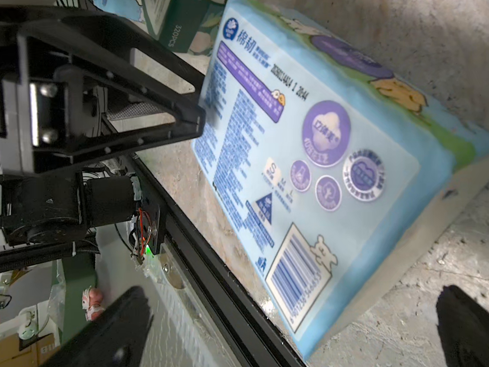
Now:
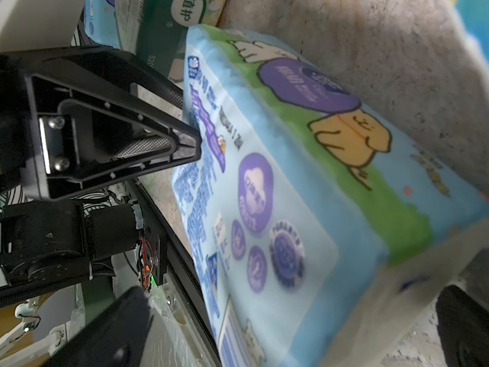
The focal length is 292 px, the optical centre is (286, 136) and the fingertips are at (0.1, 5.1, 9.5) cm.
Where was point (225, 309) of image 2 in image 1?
[285, 236]
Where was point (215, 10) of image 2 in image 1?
out of view
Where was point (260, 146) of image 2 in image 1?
[332, 94]
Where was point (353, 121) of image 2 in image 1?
[395, 85]
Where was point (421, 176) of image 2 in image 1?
[456, 121]
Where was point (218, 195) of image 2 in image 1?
[268, 143]
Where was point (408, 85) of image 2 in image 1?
[424, 58]
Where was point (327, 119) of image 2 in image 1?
[378, 81]
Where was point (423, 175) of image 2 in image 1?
[457, 121]
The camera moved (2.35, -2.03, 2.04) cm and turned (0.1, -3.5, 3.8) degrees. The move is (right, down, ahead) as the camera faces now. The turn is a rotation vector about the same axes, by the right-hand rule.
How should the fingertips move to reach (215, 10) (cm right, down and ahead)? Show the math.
Match in image 1: out of view, so can't triangulate
Depth ≈ 21.2 cm
Right of the camera ≈ -5.1 cm
Down from the camera ≈ -8.5 cm
Offset = (right, down, depth) − fingertips = (-5.1, -8.5, 21.2) − (0.1, 5.1, 9.5) = (-5.2, -13.6, 11.7) cm
Between the fingers? no
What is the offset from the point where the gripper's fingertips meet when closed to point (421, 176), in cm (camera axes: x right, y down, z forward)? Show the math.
Match in image 1: (456, 121)
Lens distortion: small
Without the rotation = (456, 121) rotated by (-0.1, 3.5, -3.8) degrees = (479, 109)
Shift in y = 109 − 176 = -67 px
Pixels from centre = 109 − 136 = -27 px
Depth = (focal length × move down − pixels from centre × move ahead) / shift = (292 × (-2.03) − (-27) × 2.04) / (-67) = (-592.76 − (-55.08)) / (-67) = -537.68 / (-67) = 8.0 cm
Right of the camera = (x − centre x) × depth / focal length = (421 − 286) × 8.0 / 292 = 3.7 cm
Down from the camera = (y − centre y) × depth / focal length = (176 − 136) × 8.0 / 292 = 1.1 cm
Offset = (right, down, depth) − fingertips = (3.7, 1.1, 8.0) − (0.1, 5.1, 9.5) = (3.6, -4.0, -1.5) cm
Between the fingers? no
